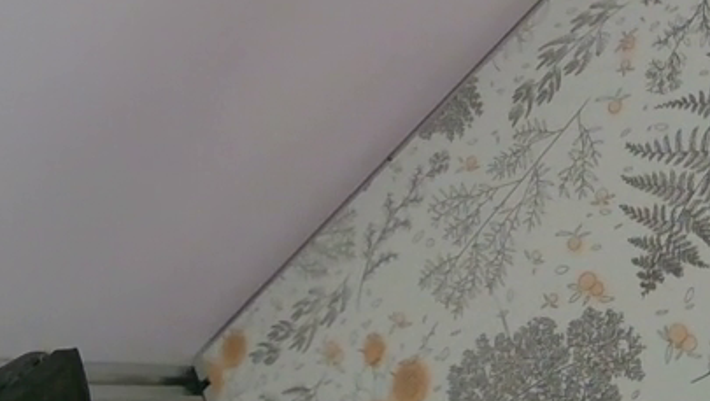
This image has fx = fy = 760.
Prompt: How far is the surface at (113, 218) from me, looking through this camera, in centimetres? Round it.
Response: 51 centimeters.

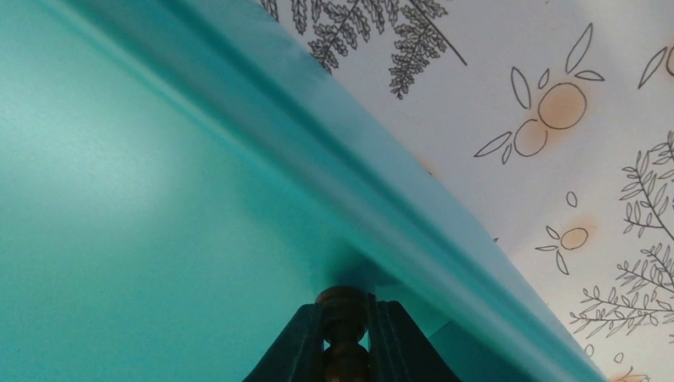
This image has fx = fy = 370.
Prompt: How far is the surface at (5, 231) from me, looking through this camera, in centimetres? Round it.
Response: 9 centimeters.

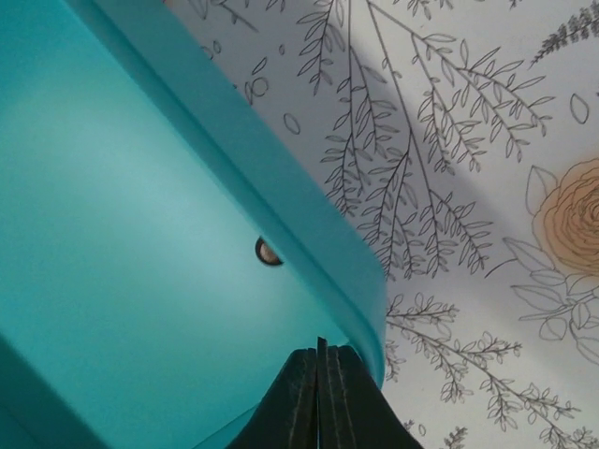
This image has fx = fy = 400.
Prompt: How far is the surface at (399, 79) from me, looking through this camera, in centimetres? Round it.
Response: 13 centimeters.

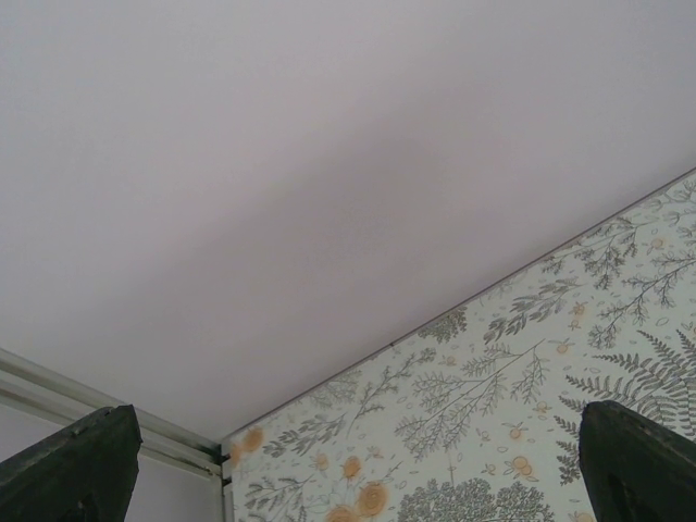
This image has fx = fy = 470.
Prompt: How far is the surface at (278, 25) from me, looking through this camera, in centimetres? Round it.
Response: 30 centimeters.

